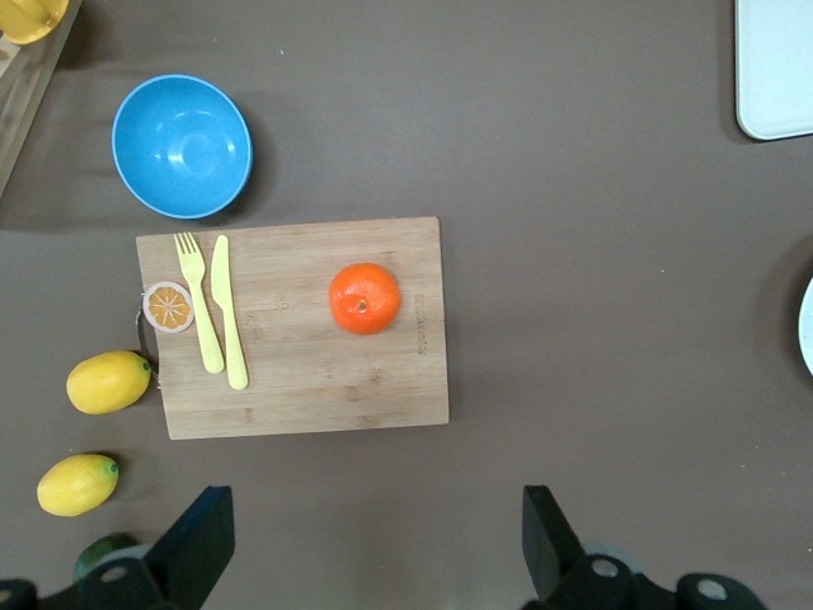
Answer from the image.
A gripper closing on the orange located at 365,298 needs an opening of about 7.2cm.
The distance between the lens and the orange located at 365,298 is 49.3cm.
